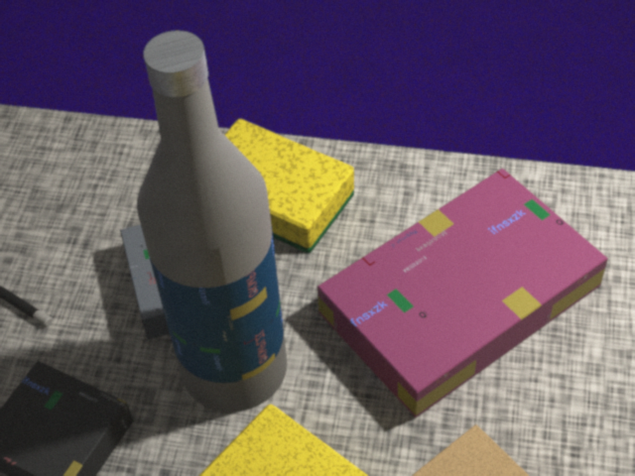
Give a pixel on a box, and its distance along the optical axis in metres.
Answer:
(459, 290), 0.782 metres

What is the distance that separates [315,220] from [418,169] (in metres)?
0.12

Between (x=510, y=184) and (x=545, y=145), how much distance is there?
1.36 metres

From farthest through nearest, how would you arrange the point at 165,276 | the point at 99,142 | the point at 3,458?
the point at 99,142
the point at 3,458
the point at 165,276

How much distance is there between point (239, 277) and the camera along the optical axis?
653mm

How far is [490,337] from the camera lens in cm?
75.7

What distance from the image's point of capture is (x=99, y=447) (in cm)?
73.4

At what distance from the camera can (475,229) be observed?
81.4 cm

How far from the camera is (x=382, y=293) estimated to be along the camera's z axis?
0.78m

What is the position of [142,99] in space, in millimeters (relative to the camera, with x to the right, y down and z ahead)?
(-357, -282, 2275)

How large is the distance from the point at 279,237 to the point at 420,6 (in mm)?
1657

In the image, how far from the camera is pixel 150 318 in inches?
31.10

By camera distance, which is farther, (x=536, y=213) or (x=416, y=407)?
(x=536, y=213)

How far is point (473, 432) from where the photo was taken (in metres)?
0.69

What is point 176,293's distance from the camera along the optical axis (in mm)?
665

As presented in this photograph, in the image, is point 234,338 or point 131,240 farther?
point 131,240

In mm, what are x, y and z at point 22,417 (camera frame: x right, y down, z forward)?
(-197, 120, 742)

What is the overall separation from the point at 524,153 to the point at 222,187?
63.18 inches
